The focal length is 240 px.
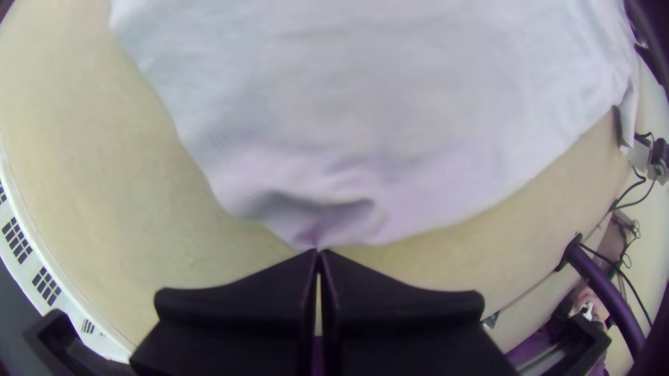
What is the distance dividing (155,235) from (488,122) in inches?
8.09

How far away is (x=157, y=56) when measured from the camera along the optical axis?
7.8 centimetres

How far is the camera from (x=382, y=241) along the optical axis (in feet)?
0.431

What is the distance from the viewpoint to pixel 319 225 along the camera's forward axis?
4.76 inches

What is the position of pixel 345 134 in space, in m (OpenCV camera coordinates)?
(0.012, -0.026, 0.105)

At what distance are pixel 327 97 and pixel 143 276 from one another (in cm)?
17.3

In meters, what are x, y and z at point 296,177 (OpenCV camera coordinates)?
(-0.010, -0.007, 0.108)

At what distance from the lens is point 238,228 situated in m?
0.122

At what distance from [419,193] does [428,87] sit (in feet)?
0.180

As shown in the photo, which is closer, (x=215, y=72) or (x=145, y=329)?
(x=215, y=72)

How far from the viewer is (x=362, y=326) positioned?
38 millimetres

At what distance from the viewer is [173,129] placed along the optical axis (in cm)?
9.7

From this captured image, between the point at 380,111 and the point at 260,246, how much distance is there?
0.307 feet

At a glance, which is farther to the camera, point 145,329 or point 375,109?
point 145,329

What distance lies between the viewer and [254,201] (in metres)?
0.109

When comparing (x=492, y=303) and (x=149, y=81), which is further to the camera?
(x=492, y=303)

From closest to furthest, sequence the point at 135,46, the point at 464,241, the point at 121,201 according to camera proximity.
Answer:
1. the point at 135,46
2. the point at 121,201
3. the point at 464,241

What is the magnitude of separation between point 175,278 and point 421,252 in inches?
6.55

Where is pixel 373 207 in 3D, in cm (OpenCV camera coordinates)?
(2.8, 0.8, 11.8)

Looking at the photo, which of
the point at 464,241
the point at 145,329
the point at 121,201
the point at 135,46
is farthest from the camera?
the point at 145,329

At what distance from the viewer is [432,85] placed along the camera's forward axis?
0.095 metres

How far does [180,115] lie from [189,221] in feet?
0.190

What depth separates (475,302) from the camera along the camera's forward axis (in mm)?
38
